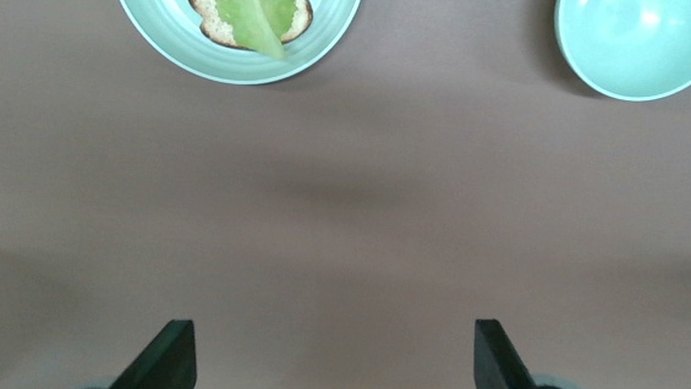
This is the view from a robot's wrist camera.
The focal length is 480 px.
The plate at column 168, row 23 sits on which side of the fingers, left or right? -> Left.
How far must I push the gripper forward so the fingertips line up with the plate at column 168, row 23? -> Around 23.4 cm.
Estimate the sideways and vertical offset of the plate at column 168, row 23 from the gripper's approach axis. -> Left 15.1 cm, up 14.6 cm.
